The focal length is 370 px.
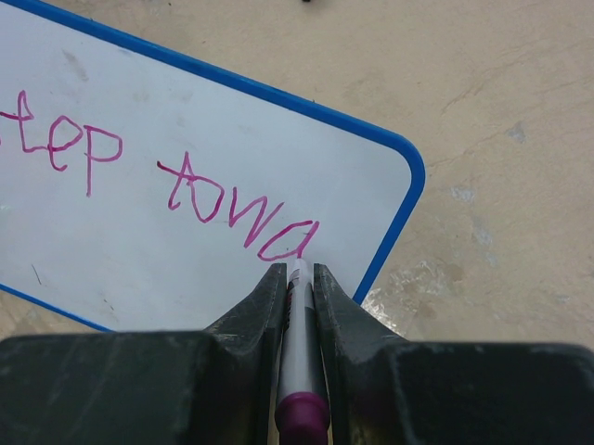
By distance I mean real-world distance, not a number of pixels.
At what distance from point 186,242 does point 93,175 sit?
0.063 m

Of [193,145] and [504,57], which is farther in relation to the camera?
[504,57]

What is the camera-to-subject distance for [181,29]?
1.028 feet

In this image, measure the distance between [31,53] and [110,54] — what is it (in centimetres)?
4.5

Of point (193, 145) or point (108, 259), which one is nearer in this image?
point (193, 145)

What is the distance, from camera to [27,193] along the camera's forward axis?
0.728ft

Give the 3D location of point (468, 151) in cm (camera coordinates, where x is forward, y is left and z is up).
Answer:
(29.0, -13.1, 6.1)

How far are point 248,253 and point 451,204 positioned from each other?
169 mm

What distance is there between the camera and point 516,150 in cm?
28.9

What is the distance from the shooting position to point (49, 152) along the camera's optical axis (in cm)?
20.2

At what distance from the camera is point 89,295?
25.4 centimetres

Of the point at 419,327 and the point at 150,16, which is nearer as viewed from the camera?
the point at 419,327

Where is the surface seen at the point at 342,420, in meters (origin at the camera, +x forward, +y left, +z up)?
(0.064, -0.007, -0.034)

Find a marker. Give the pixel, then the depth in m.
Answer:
(299, 362), 0.089 m

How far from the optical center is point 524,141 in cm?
28.9

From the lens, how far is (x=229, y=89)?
0.162 m

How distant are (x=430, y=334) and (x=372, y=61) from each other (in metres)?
0.224

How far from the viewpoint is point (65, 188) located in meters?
0.212
